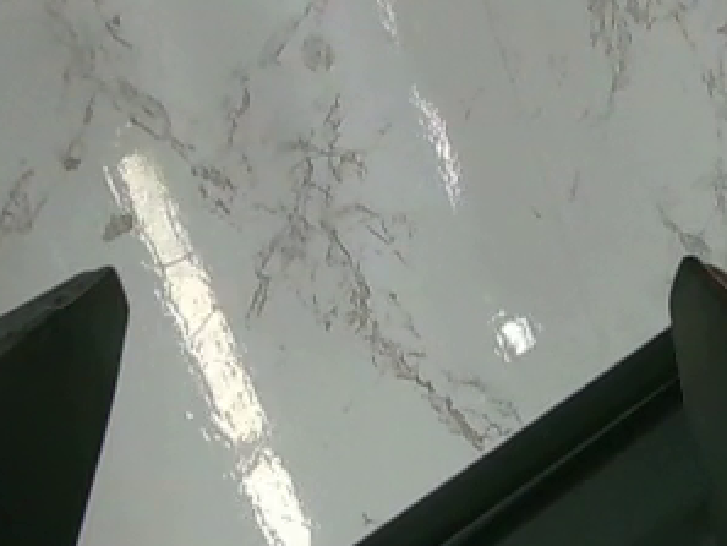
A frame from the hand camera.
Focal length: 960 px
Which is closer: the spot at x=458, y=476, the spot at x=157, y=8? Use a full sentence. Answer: Between the spot at x=458, y=476 and the spot at x=157, y=8, the one that comes first in depth is the spot at x=157, y=8.
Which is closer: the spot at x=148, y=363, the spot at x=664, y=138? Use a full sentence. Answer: Between the spot at x=148, y=363 and the spot at x=664, y=138, the one that comes first in depth is the spot at x=148, y=363.
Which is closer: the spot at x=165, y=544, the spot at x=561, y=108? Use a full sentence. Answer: Between the spot at x=165, y=544 and the spot at x=561, y=108, the one that comes first in depth is the spot at x=165, y=544.
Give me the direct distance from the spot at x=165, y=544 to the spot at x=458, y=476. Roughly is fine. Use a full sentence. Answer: Measured in 3D, the distance from the spot at x=165, y=544 to the spot at x=458, y=476 is 12 centimeters.
